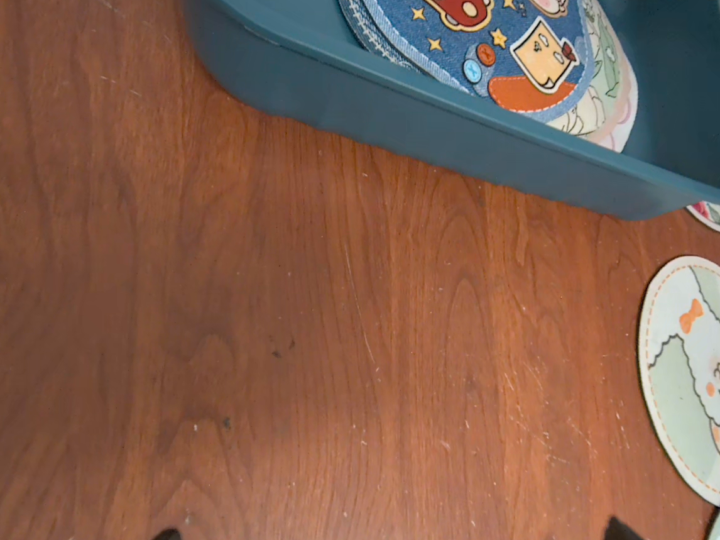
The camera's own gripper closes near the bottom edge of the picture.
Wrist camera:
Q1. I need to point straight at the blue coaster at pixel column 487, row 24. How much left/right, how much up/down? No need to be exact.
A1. Right: 6 centimetres, up: 11 centimetres.

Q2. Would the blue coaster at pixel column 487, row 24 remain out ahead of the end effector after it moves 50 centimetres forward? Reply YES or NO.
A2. NO.

